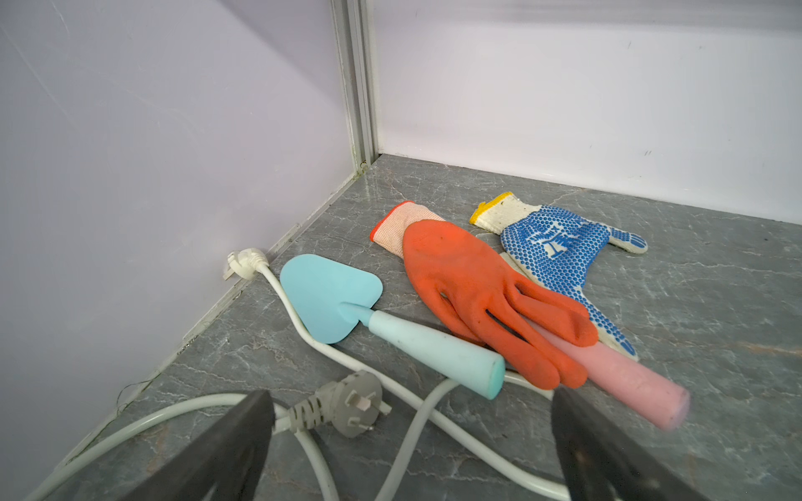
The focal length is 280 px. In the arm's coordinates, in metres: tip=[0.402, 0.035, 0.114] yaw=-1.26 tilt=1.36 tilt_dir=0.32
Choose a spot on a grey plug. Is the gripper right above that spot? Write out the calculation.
Grey plug: pixel (346, 404)
Where the gripper would land: (407, 484)
Offset right in the image ~ -0.035 m
Offset up in the image ~ 0.033 m
Image right, in the arm's axes = (cos(yaw), sin(yaw)) = (cos(-1.26), sin(-1.26)) = (0.306, -0.952)
Image up, in the arm's axes = (-sin(yaw), cos(yaw)) = (0.952, 0.306)
Move = offset right * image right + offset up * image up = -0.035 * (0.306, -0.952) + 0.033 * (0.952, 0.306) = (0.021, 0.043) m
Target = tip + move = (0.402, 0.035) + (0.021, 0.043) = (0.423, 0.078) m
Distance to move = sqrt(0.021**2 + 0.043**2) = 0.048 m
Lined up (within 0.02 m)? 0.048 >= 0.02, so no
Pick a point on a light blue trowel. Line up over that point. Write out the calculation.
Light blue trowel: pixel (332, 293)
Where the gripper would land: (407, 484)
Offset right in the image ~ -0.064 m
Offset up in the image ~ 0.125 m
Image right, in the arm's axes = (cos(yaw), sin(yaw)) = (cos(-1.26), sin(-1.26)) = (0.306, -0.952)
Image up, in the arm's axes = (-sin(yaw), cos(yaw)) = (0.952, 0.306)
Move = offset right * image right + offset up * image up = -0.064 * (0.306, -0.952) + 0.125 * (0.952, 0.306) = (0.099, 0.099) m
Target = tip + move = (0.402, 0.035) + (0.099, 0.099) = (0.501, 0.134) m
Distance to move = sqrt(0.099**2 + 0.099**2) = 0.140 m
Lined up already (within 0.02 m)? 0.140 >= 0.02, so no
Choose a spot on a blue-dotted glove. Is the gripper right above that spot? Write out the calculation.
Blue-dotted glove: pixel (552, 242)
Where the gripper would land: (407, 484)
Offset right in the image ~ 0.149 m
Offset up in the image ~ 0.181 m
Image right, in the arm's axes = (cos(yaw), sin(yaw)) = (cos(-1.26), sin(-1.26)) = (0.306, -0.952)
Image up, in the arm's axes = (-sin(yaw), cos(yaw)) = (0.952, 0.306)
Move = offset right * image right + offset up * image up = 0.149 * (0.306, -0.952) + 0.181 * (0.952, 0.306) = (0.218, -0.086) m
Target = tip + move = (0.402, 0.035) + (0.218, -0.086) = (0.620, -0.051) m
Distance to move = sqrt(0.218**2 + (-0.086)**2) = 0.234 m
Lined up (within 0.02 m)? 0.234 >= 0.02, so no
